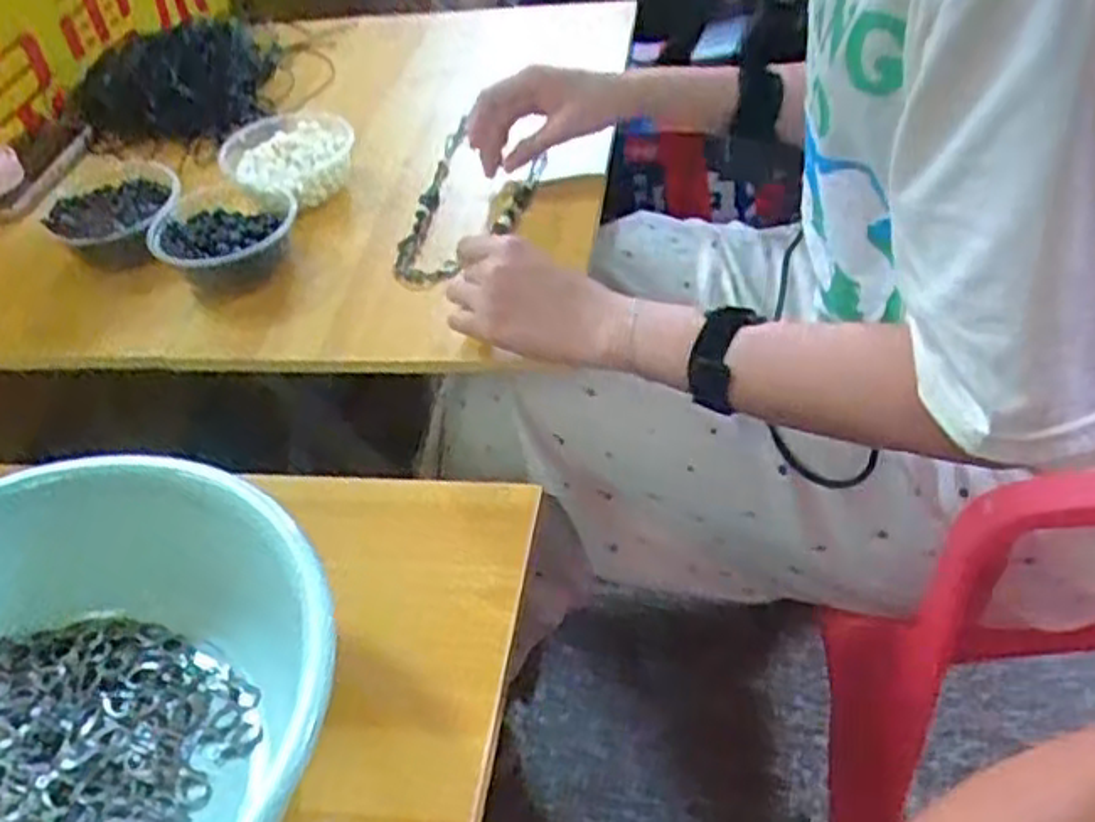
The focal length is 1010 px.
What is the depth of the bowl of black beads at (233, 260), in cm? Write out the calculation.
Edge pixels: (146, 236), (288, 236)
Real size ≈ 11.2 cm
Apparent size = 288 − 146 = 142 px
Depth = focal length × real size / apparent size = 1010 × 11.2 / 142 = 79.7 cm
